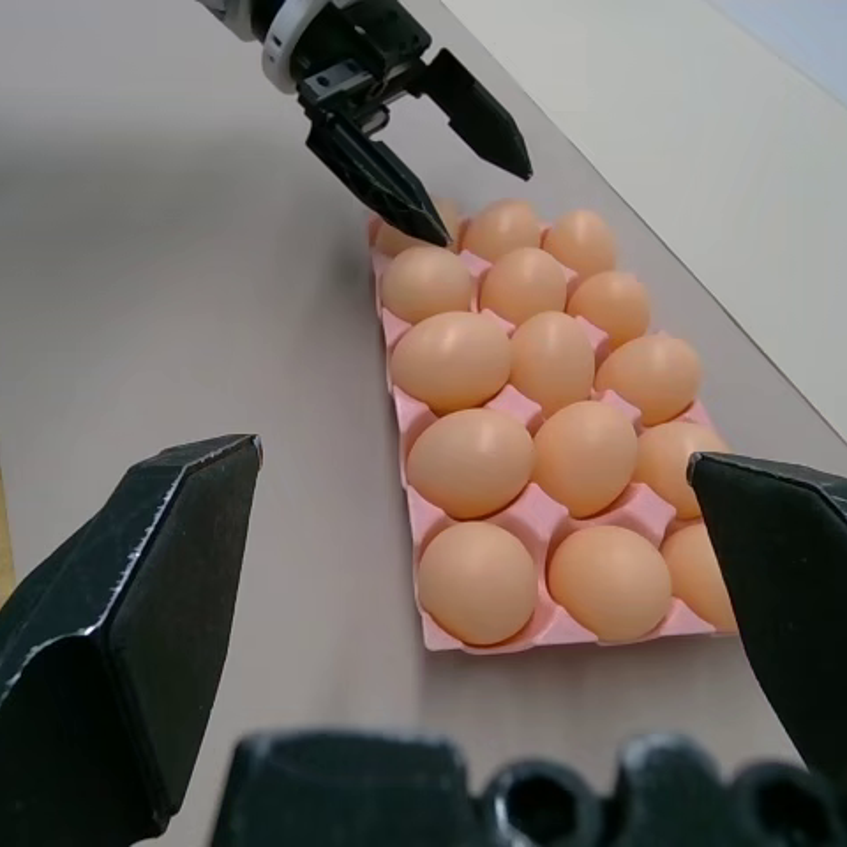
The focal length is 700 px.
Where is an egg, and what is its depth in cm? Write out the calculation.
Location: (477, 574)
Edges: (434, 539), (522, 626)
Size in the image = √((522 - 434)² + (626 - 539)²) = 124 px
Actual size ≈ 4.0 cm
Depth = focal length · actual size / size in the image = 700 · 4.0 / 124 = 22.6 cm
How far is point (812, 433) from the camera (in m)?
0.364
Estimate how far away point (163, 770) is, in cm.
6.5
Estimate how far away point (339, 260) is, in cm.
37.8
